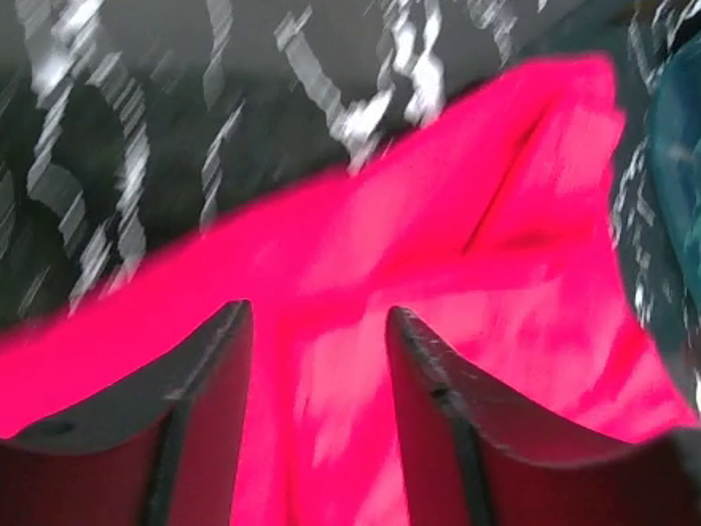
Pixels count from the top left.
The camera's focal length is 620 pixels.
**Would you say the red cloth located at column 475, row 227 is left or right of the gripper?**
Right

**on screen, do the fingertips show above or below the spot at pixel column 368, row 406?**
Above

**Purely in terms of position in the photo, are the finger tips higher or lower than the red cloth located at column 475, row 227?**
Lower

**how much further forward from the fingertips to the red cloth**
3 inches

